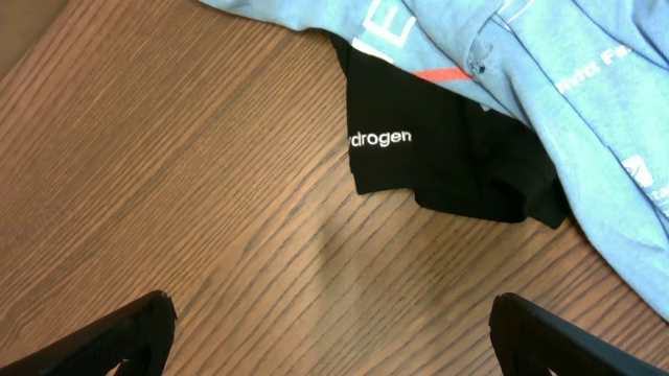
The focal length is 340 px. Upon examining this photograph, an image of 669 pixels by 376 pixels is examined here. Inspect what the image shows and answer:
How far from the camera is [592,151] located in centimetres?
18.7

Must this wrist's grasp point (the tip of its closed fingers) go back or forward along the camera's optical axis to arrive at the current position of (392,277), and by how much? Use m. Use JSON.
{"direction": "forward", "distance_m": 0.132}

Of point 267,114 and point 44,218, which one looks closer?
point 267,114

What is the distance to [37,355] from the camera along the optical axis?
5.9 cm

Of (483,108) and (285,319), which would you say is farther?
(285,319)

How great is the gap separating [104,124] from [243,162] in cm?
12.6

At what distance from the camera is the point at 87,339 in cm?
6.4

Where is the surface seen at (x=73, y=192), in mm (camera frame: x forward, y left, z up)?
(275, 211, -5)

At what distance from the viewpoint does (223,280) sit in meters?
0.249

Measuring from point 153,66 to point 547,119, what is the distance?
280mm

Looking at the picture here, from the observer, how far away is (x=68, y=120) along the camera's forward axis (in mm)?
280

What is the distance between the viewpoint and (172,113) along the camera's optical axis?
263 mm

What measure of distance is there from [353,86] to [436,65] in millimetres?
54

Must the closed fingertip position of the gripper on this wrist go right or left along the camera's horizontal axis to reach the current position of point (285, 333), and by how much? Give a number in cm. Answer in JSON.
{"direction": "left", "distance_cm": 3.2}

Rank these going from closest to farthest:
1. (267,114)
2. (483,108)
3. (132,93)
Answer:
(483,108) < (267,114) < (132,93)

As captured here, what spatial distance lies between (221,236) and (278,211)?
0.048 meters

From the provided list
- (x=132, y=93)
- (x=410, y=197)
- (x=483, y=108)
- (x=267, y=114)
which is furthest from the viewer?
(x=132, y=93)

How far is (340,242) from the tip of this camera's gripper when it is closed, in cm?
14.0

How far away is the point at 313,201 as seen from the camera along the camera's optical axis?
240 mm

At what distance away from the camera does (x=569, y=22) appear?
0.187 meters

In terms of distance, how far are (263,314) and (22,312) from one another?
211mm

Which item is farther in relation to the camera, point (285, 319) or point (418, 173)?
point (285, 319)

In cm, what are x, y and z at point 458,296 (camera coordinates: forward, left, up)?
(21.9, -8.2, -7.1)

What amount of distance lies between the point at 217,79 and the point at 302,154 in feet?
0.292

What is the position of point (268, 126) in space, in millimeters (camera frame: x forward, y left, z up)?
(248, 46, 44)

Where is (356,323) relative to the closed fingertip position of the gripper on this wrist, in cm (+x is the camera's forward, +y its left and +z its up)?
(13.5, -1.7, -5.8)

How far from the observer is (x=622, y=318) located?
0.662ft
